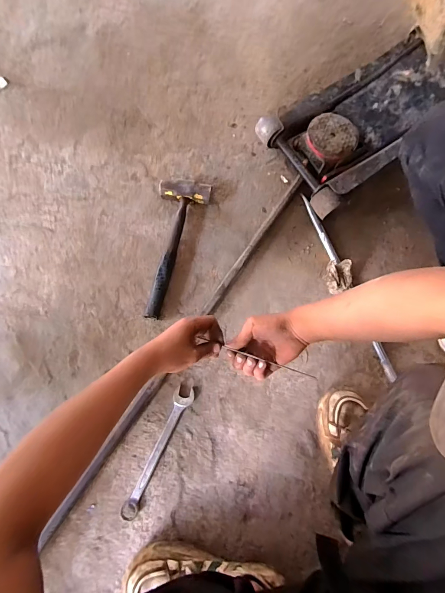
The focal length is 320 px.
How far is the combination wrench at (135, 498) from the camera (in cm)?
59.3
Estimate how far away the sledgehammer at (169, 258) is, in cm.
66.0
